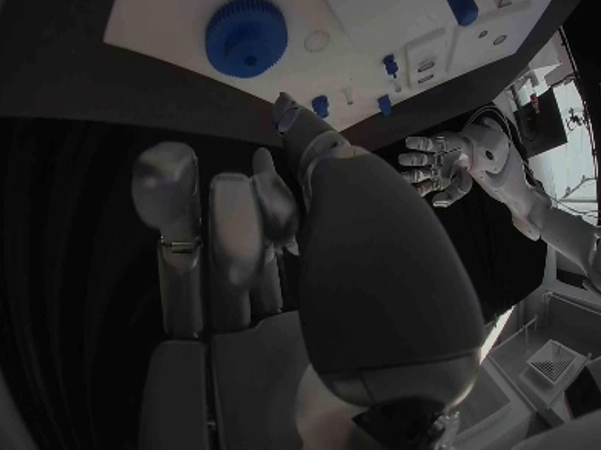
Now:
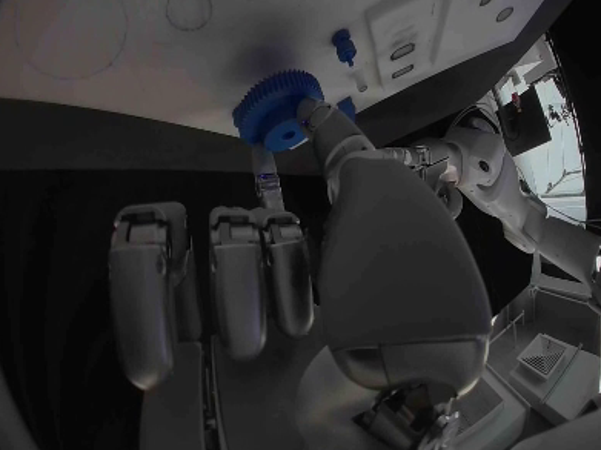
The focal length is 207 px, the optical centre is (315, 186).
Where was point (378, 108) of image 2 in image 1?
[408, 103]
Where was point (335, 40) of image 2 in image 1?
[385, 61]
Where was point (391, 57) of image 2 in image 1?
[418, 70]
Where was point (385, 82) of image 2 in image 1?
[412, 85]
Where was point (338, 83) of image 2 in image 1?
[382, 86]
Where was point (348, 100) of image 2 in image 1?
[385, 97]
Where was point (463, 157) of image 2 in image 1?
[473, 148]
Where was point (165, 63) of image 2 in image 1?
[290, 66]
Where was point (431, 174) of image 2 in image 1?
[447, 160]
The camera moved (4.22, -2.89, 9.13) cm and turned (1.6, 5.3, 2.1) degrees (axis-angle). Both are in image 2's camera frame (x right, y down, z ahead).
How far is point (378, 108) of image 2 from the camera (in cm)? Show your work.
Same point in image 1: (408, 103)
Lens distortion: too large to triangulate
Estimated depth ≈ 30.9 cm
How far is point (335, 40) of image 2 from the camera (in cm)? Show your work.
Same point in image 1: (385, 61)
Lens distortion: too large to triangulate
Estimated depth ≈ 13.5 cm
